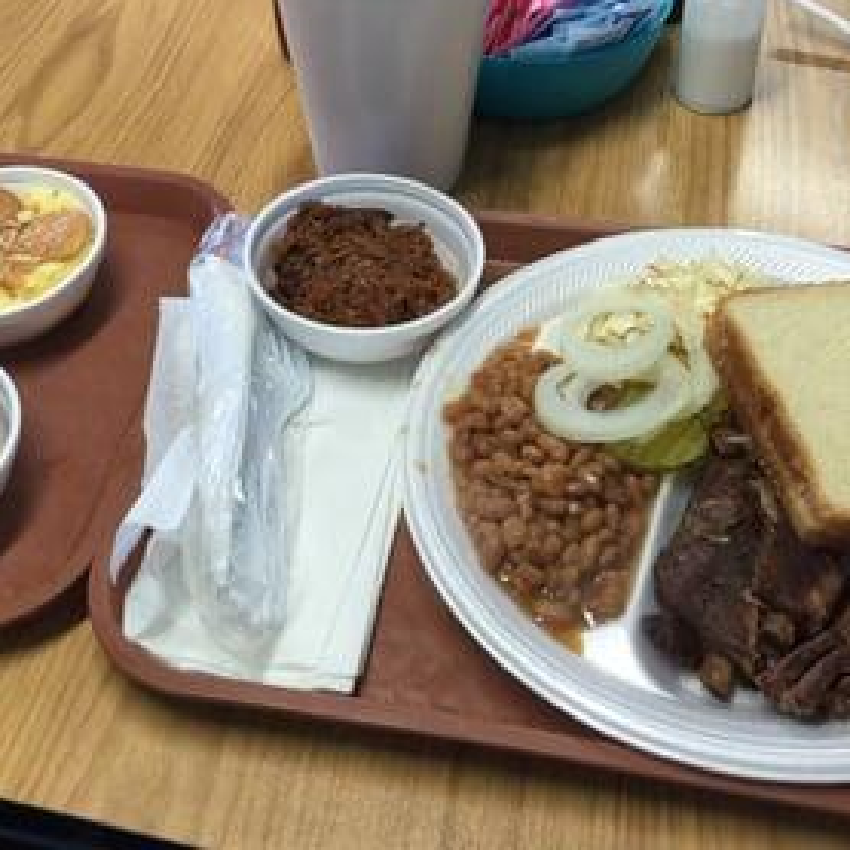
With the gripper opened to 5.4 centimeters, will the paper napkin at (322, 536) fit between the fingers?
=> no
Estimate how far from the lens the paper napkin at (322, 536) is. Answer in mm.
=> 701 millimeters
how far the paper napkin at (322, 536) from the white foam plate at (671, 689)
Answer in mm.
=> 141 millimeters
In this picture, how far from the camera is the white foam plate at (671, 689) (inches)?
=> 25.6 inches
